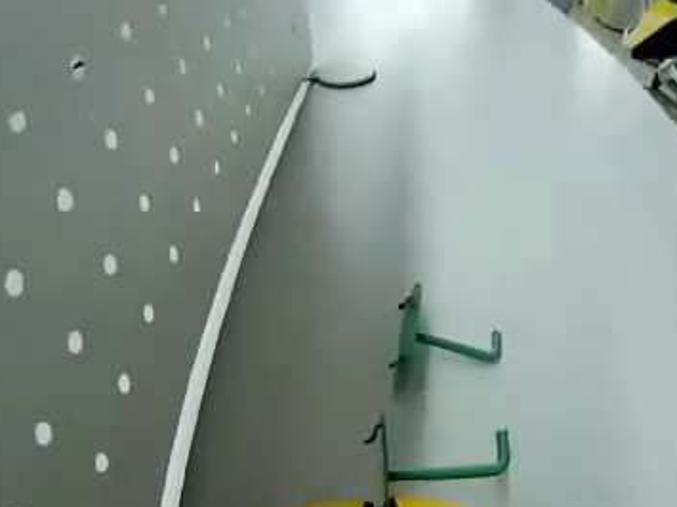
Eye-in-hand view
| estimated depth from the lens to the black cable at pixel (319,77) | 0.313 m. |
